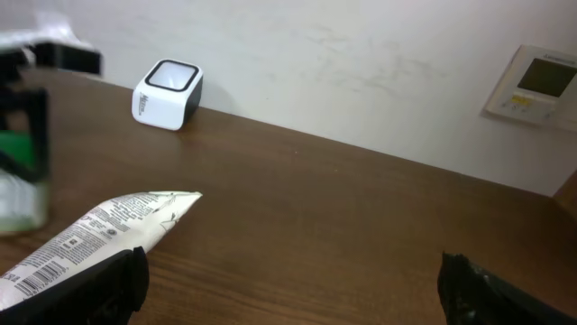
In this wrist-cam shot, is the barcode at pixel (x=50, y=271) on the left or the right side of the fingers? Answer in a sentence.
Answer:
The side of the gripper that the barcode at pixel (x=50, y=271) is on is the left.
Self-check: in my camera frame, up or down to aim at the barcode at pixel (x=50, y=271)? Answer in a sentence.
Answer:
From the wrist cam's viewpoint, getting the tool on the barcode at pixel (x=50, y=271) means going down.
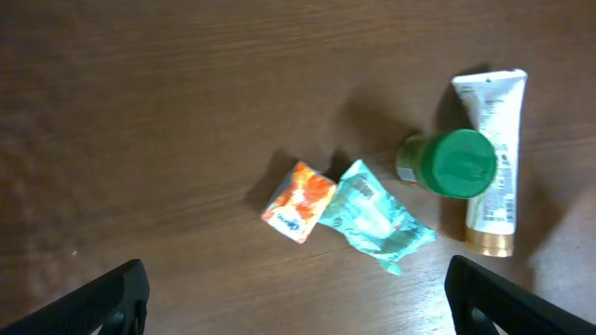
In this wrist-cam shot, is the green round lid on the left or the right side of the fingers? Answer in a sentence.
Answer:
The side of the gripper that the green round lid is on is the right.
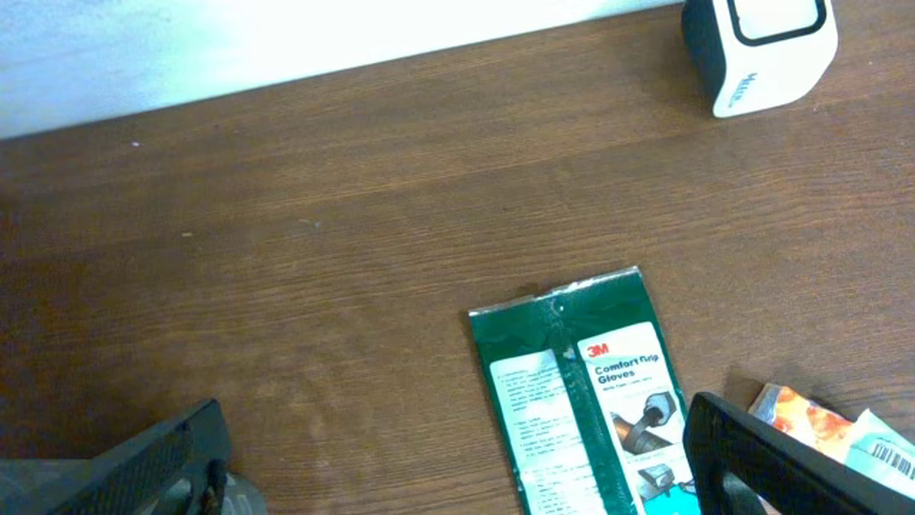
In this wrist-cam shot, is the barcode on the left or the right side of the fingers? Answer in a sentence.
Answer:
The side of the gripper that the barcode is on is the right.
